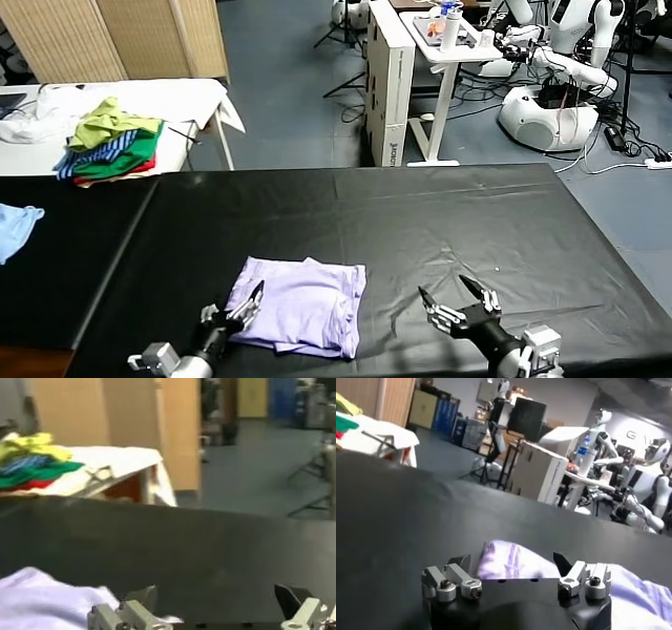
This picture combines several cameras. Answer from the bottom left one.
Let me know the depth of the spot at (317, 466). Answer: 3.43 m
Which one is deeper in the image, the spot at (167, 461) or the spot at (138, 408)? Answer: the spot at (167, 461)
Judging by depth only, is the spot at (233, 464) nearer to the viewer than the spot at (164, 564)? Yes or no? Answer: no
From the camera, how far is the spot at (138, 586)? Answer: 0.47 m
